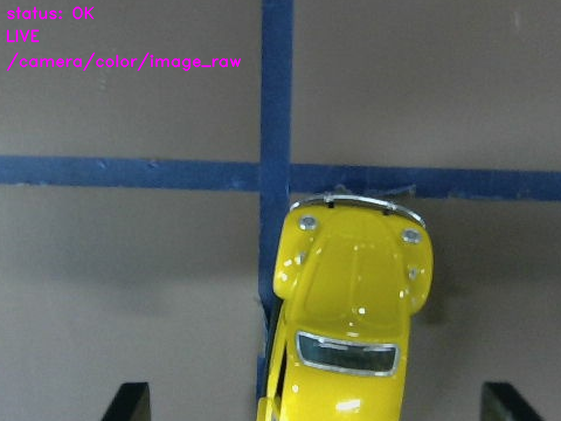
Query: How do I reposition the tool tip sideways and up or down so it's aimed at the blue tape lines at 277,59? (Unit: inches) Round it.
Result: 0 in left; 4 in up
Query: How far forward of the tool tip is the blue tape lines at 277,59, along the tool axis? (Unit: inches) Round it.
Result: roughly 1 in
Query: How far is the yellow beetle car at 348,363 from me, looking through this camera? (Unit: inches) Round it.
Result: roughly 6 in
